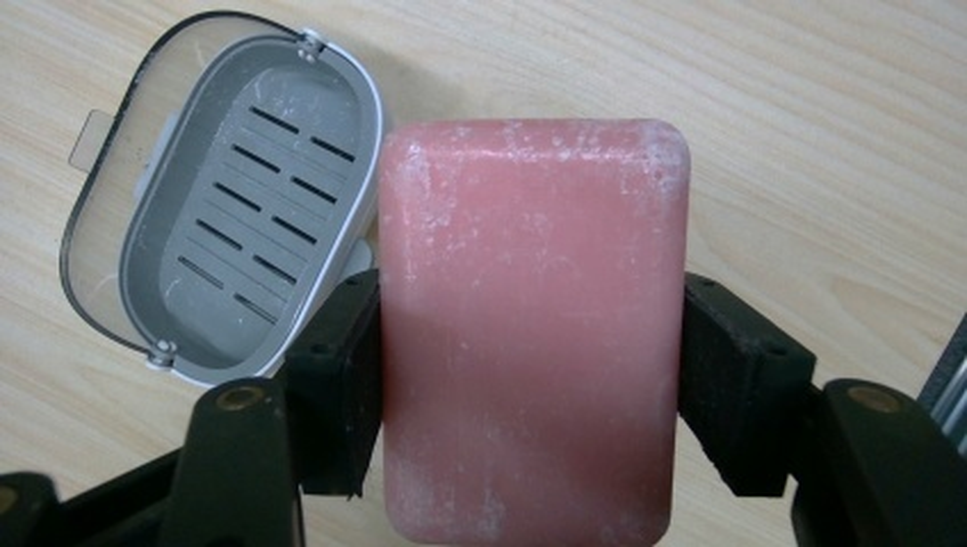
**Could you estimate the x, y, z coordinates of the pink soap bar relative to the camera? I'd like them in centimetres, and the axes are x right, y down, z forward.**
[0.8, -1.0, 7.8]

